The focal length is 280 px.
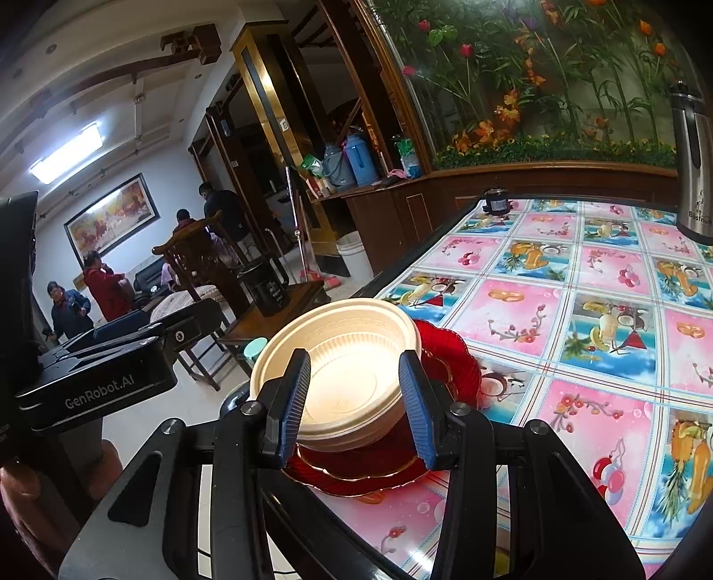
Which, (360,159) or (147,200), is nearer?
(360,159)

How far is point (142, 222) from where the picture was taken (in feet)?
11.77

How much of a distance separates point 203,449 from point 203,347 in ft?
7.75

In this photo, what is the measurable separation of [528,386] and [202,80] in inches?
162.12

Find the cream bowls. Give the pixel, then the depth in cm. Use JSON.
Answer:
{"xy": [348, 339], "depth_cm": 26.9}

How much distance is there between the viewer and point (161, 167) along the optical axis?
362.5 cm

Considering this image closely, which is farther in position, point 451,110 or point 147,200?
point 147,200

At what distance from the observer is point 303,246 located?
2.30m

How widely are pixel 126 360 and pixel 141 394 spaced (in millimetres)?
13

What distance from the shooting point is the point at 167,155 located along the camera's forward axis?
3.66 m

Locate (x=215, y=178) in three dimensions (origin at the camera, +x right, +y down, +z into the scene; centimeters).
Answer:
(-232.3, -192.1, 396.0)

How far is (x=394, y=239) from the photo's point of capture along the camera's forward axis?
1702 mm

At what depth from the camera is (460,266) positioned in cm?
44.4

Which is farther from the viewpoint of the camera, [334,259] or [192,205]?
[192,205]

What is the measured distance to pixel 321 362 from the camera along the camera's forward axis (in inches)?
10.56

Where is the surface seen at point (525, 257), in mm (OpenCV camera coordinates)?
(285, -56, 388)

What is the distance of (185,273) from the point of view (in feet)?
3.36

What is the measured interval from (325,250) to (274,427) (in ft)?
7.72
